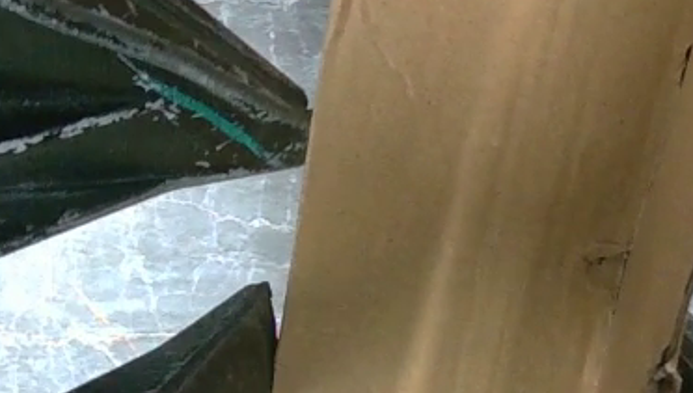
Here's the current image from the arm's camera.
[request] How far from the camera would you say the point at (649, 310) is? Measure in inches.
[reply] 5.0 inches.
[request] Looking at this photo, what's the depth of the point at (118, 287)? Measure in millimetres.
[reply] 338 millimetres.
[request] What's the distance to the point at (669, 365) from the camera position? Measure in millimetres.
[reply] 108 millimetres.
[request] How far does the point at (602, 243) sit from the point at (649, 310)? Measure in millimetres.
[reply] 16 millimetres.
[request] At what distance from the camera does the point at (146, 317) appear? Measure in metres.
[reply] 0.341 metres.
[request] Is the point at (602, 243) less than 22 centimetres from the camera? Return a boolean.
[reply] True
